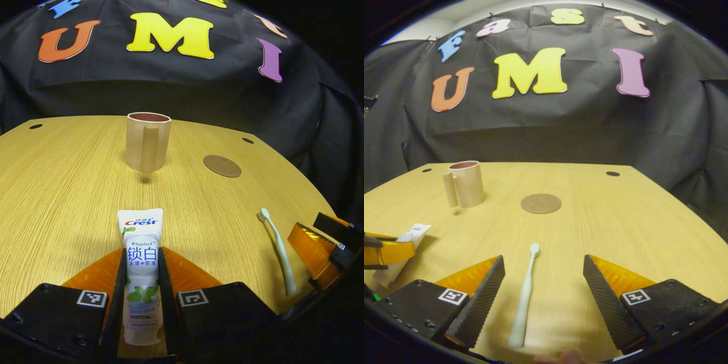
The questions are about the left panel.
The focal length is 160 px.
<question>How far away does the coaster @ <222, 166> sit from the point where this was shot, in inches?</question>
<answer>Estimated at 14.4in.</answer>
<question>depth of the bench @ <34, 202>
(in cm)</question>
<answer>The bench @ <34, 202> sits about 15.7cm away.</answer>
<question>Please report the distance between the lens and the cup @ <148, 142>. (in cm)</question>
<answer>Its depth is about 23.1cm.</answer>
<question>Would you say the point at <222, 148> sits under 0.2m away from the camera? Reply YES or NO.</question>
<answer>NO</answer>
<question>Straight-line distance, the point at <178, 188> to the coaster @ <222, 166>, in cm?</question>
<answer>Best guess: 15.2cm.</answer>
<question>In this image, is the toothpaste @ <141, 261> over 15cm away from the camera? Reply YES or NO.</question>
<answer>NO</answer>
